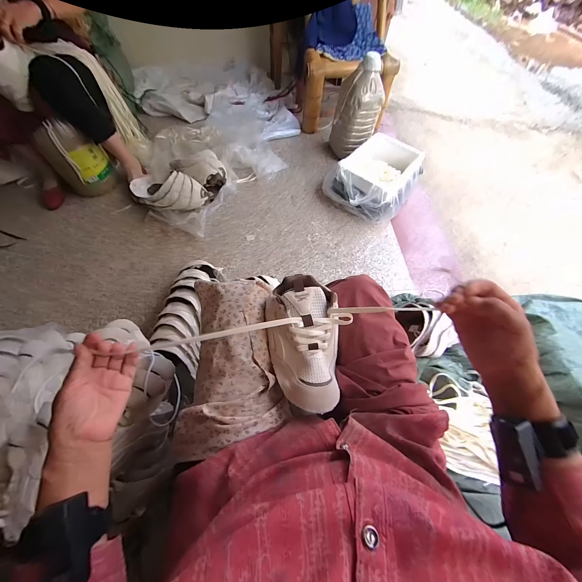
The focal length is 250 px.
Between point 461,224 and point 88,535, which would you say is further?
point 461,224

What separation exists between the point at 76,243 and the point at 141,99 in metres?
1.010

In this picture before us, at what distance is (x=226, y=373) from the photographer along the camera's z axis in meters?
0.372

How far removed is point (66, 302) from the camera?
847 millimetres

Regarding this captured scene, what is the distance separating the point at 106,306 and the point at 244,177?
0.804 metres

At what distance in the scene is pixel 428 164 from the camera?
4.933ft

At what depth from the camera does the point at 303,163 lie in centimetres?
134.1

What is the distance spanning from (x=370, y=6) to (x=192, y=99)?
1.049 m

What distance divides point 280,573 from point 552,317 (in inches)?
39.40

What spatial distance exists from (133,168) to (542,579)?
4.714 feet

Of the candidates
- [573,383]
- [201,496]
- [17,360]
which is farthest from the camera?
[573,383]

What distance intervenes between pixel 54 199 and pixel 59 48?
51.9cm

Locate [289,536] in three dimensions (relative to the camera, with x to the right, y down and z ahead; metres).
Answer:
(-0.001, 0.182, 0.189)

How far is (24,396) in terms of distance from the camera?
0.508 m

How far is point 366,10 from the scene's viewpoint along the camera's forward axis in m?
1.303

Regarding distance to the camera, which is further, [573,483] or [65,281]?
[65,281]

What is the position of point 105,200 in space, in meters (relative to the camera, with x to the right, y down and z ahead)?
(-0.787, -0.385, 1.084)

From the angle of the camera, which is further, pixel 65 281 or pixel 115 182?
pixel 115 182

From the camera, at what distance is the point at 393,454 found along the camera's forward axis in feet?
1.022

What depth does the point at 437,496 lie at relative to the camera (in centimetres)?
26.0

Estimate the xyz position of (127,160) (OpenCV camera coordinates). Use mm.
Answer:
(-681, -542, 1061)

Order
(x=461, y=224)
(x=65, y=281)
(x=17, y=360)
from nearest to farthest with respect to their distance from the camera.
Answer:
(x=17, y=360) < (x=65, y=281) < (x=461, y=224)

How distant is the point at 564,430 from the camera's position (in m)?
0.271
